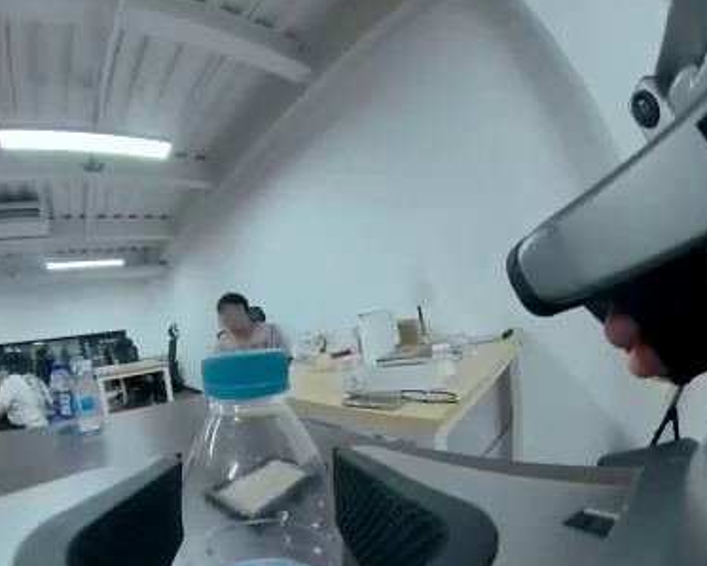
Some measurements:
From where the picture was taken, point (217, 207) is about 129.5 inches away.
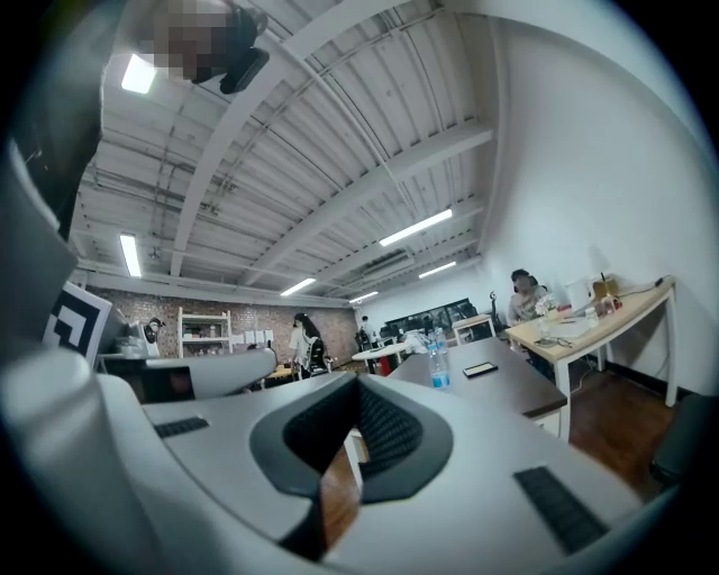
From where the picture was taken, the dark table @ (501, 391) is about 16.7 inches away.
